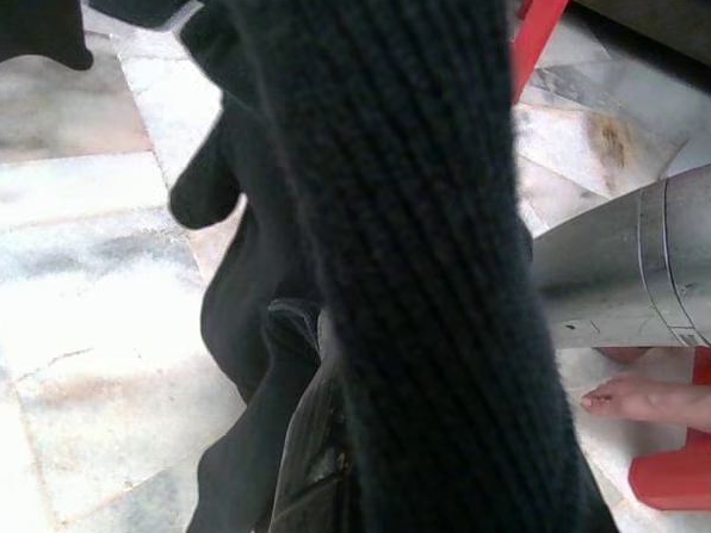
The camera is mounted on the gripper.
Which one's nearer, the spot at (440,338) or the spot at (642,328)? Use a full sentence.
Between the spot at (440,338) and the spot at (642,328), the one more in the foreground is the spot at (440,338).
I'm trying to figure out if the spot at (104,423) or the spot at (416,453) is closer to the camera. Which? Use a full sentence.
Of the two, the spot at (104,423) and the spot at (416,453), the one nearest the camera is the spot at (416,453).
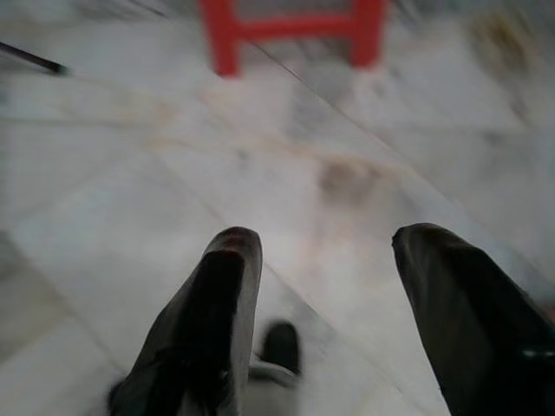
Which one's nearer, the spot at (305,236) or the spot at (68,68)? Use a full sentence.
Between the spot at (305,236) and the spot at (68,68), the one more in the foreground is the spot at (305,236).
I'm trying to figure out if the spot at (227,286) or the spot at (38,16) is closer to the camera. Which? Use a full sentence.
Of the two, the spot at (227,286) and the spot at (38,16), the one nearest the camera is the spot at (227,286).
